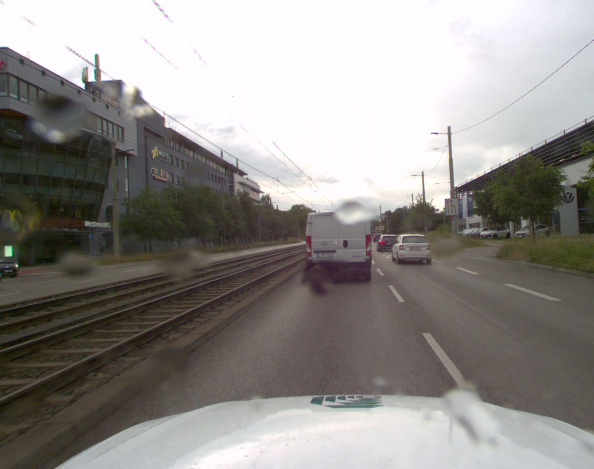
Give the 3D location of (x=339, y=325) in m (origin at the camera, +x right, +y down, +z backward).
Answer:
(0.75, 1.50, -7.21)

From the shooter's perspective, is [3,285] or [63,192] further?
[63,192]

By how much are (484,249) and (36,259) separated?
1870 inches

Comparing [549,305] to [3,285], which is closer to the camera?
[549,305]

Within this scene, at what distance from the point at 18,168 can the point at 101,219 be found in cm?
1350

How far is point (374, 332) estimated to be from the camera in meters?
6.69

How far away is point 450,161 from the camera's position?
39.8 m

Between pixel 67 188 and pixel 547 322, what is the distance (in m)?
55.9

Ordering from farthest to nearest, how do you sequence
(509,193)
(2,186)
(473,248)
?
(2,186) > (473,248) > (509,193)

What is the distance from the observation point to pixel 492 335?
19.9ft

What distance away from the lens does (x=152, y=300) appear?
11283 mm

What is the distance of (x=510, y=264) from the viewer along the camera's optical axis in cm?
1858

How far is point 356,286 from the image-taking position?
12400 mm

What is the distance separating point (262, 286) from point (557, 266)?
36.7 feet

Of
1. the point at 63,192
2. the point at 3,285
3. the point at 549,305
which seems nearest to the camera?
the point at 549,305

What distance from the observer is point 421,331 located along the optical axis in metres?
6.46

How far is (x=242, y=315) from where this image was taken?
8.26 meters

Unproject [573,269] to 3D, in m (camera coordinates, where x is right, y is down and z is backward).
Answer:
(9.77, 1.22, -14.34)

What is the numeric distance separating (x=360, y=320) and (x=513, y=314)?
9.22ft

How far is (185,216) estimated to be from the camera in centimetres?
5687

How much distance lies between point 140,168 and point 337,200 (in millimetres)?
66032

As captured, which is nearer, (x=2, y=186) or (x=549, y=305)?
(x=549, y=305)

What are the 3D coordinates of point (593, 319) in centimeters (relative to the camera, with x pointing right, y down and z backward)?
(501, 142, -685)
